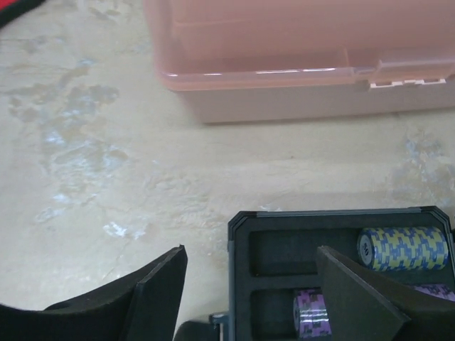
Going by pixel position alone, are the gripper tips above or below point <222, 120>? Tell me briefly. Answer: The gripper tips appear below point <222, 120> in the photo.
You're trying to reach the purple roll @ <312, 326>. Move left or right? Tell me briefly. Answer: Looks like right.
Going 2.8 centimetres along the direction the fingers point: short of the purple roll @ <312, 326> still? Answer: No.
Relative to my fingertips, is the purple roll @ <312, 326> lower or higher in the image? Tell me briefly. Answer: The purple roll @ <312, 326> is lower in the image.
